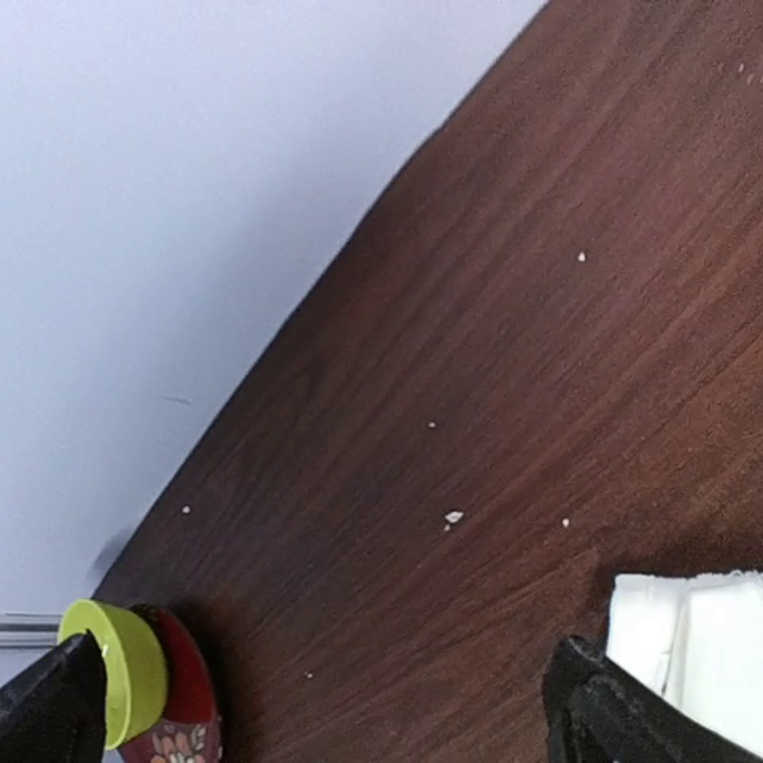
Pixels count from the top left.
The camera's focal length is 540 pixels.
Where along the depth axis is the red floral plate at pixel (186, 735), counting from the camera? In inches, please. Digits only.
12.6
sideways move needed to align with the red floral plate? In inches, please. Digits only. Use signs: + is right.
-3.8
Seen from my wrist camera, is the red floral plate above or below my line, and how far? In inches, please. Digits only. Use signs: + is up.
-10.4
